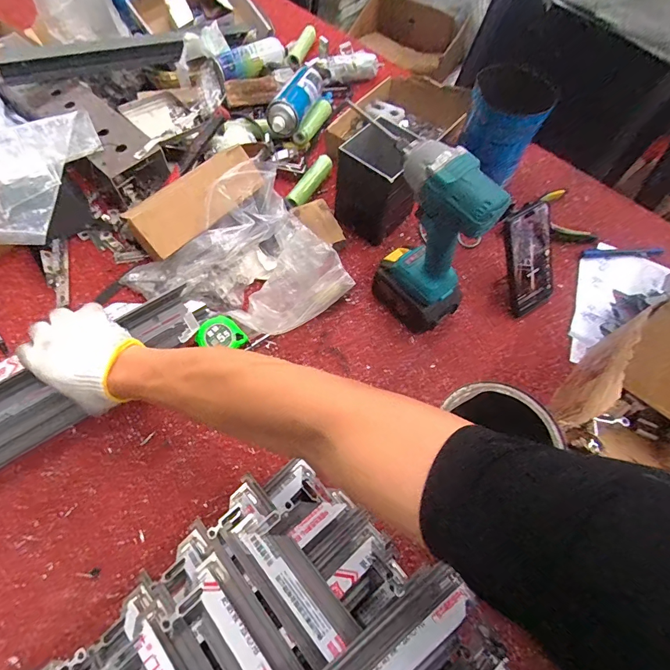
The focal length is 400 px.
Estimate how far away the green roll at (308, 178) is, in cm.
69.2
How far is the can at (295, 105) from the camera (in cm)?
71.6
